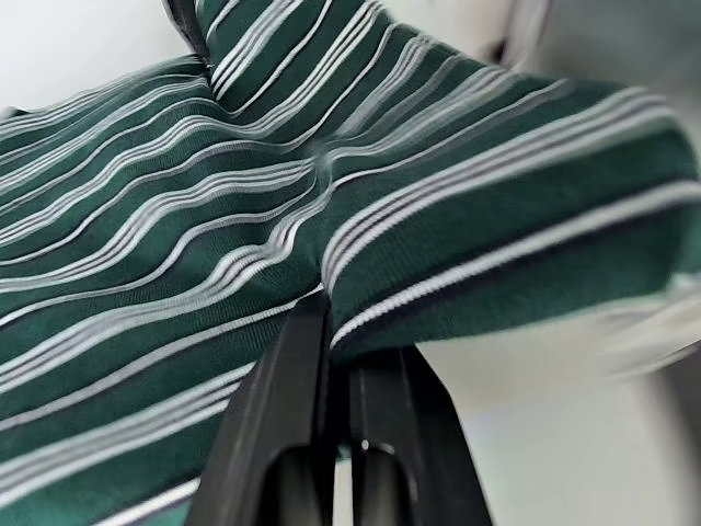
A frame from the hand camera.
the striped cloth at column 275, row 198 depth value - 11.9 centimeters
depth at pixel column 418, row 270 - 6.5 centimeters
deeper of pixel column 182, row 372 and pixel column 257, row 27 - pixel column 257, row 27
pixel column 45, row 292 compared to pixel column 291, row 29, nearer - pixel column 45, row 292
